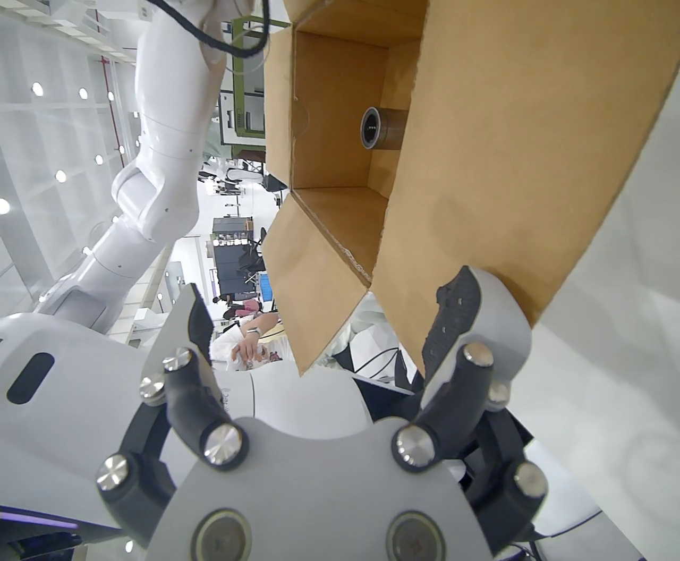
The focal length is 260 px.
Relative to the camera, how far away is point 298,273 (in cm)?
33.4

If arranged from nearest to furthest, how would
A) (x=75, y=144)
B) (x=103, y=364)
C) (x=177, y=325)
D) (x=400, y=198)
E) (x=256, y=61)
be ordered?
(x=177, y=325) < (x=400, y=198) < (x=103, y=364) < (x=256, y=61) < (x=75, y=144)

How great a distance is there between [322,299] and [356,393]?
248 mm

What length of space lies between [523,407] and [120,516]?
13.36 inches

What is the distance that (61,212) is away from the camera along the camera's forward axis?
175.71 inches

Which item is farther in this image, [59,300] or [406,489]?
[59,300]

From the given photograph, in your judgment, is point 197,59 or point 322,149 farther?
point 322,149

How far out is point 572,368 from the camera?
20.6 centimetres

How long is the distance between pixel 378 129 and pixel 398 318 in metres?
0.250

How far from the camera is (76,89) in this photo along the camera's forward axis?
4.547m

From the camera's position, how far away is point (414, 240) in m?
0.164

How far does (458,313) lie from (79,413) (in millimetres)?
397

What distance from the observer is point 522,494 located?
0.055 m

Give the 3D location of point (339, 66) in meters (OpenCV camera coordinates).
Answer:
(0.017, -0.307, 0.371)

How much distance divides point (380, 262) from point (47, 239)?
20.947 ft

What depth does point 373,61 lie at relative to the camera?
1.252 feet

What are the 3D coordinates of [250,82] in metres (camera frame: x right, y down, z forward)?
(-0.512, -1.234, 1.625)

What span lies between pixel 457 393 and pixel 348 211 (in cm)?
33.0

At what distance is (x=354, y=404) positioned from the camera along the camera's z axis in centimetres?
41.3

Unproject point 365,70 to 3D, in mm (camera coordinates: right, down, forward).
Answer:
(59, -313, 384)

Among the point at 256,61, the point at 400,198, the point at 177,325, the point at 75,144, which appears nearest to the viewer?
the point at 177,325

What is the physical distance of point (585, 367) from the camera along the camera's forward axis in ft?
0.644
